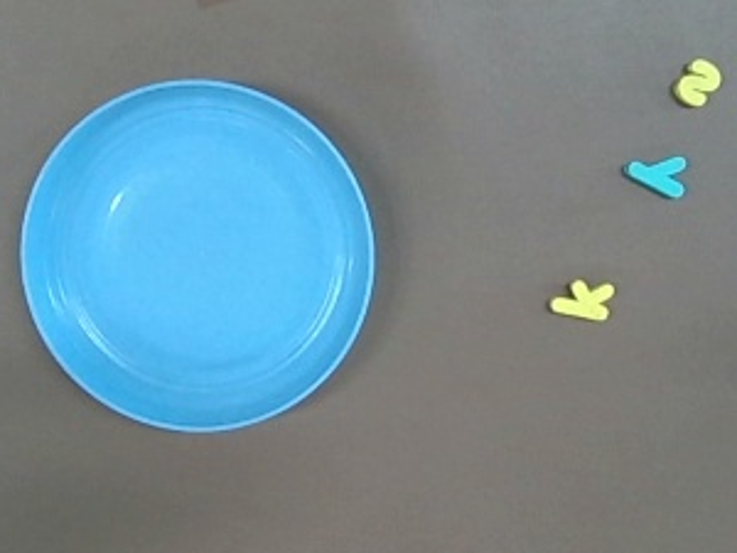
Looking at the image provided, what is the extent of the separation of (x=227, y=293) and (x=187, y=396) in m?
0.06

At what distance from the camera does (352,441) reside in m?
0.57

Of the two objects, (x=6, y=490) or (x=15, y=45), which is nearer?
(x=15, y=45)

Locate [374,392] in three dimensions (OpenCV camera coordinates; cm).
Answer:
(0.3, 6.8, 56.8)

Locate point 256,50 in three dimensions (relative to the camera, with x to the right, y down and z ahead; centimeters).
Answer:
(-6.4, -12.9, 53.7)

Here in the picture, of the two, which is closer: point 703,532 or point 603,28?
point 603,28

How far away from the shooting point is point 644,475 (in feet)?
1.91

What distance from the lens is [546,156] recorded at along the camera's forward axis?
55.3 cm

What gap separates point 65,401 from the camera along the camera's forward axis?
1.835 feet

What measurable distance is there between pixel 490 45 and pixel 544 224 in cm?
10.8

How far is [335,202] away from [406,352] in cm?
9.9

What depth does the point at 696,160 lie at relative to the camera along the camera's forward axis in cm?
55.8

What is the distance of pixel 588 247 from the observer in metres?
0.56

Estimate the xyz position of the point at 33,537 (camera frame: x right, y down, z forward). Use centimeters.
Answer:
(-20.3, 15.8, 57.0)

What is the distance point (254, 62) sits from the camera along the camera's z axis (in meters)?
0.54

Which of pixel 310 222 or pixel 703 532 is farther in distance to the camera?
pixel 703 532

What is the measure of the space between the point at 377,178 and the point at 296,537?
0.22 m

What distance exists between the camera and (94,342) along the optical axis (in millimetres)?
544

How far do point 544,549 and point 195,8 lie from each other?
38.1 cm

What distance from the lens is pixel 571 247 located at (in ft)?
1.84

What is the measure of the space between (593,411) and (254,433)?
0.20 metres
